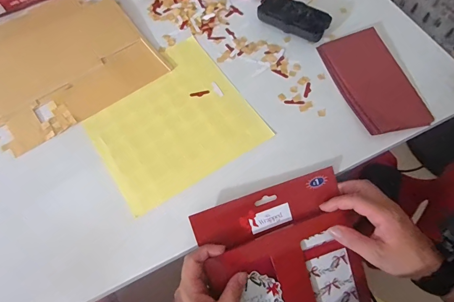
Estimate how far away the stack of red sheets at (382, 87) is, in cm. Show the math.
Edges: (342, 37), (404, 130)
Actual size ≈ 16.3 cm
Size in the image = √((404 - 342)² + (130 - 37)²) = 112 px
Focal length ≈ 310 px
Distance from the camera = focal length · actual size / size in the image = 310 · 16.3 / 112 = 45.1 cm
